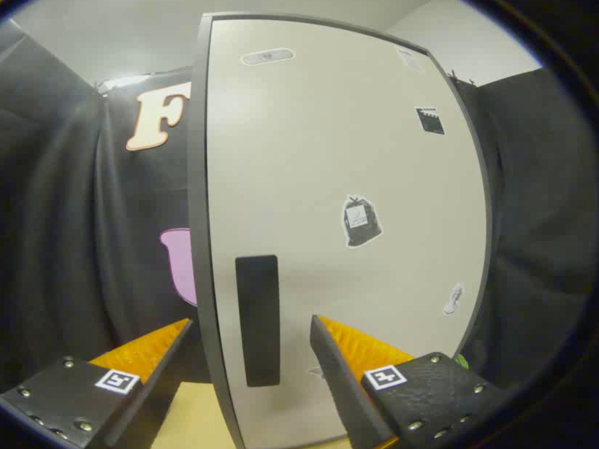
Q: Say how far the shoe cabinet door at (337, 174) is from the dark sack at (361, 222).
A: 2.2in
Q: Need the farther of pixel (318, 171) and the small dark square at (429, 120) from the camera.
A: the small dark square at (429, 120)
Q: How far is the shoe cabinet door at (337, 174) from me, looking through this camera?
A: 8.7in
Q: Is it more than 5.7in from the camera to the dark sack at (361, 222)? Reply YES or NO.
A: YES
